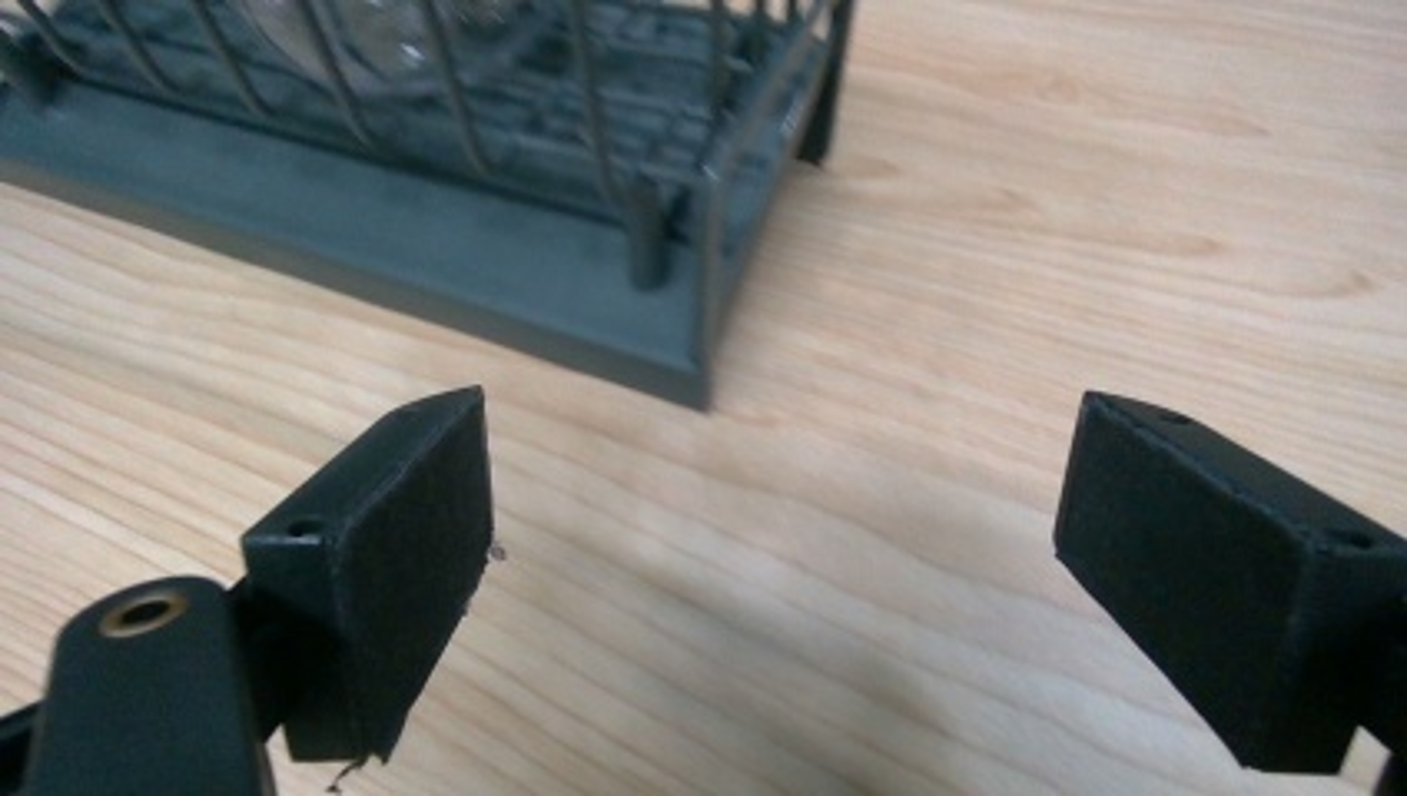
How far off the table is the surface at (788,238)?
About 0 millimetres
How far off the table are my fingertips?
About 36 millimetres
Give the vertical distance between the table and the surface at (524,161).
About 26 millimetres
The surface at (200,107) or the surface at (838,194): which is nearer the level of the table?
The surface at (838,194)
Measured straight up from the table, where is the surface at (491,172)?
About 26 millimetres
